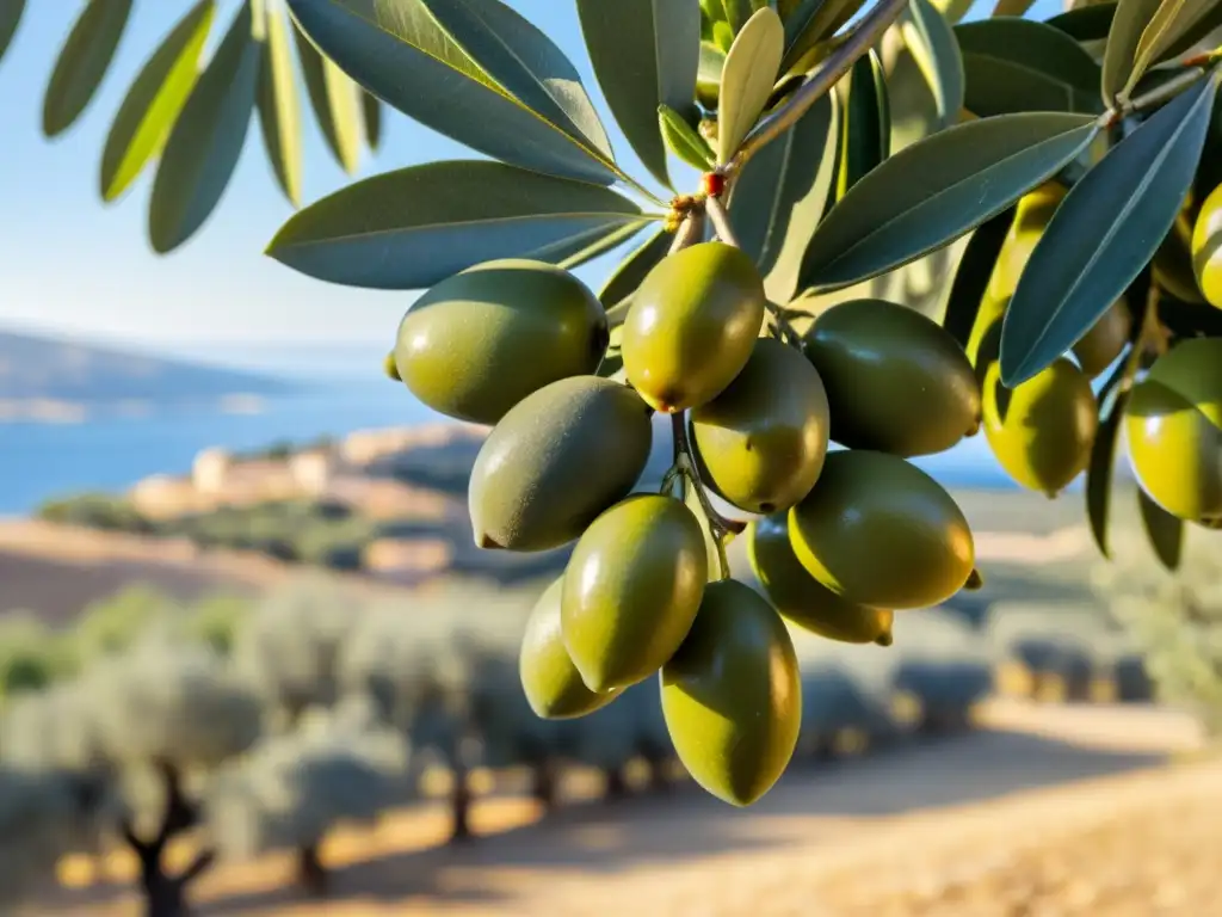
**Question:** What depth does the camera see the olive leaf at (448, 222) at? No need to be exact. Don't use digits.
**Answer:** Twenty centimetres

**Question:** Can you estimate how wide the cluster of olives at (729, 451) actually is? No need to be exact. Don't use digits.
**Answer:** Six centimetres

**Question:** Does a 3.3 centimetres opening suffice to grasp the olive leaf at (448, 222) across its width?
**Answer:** Yes

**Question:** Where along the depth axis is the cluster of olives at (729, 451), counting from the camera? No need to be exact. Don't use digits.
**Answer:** Seventeen centimetres

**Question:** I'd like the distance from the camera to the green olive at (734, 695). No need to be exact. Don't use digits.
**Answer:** Seventeen centimetres

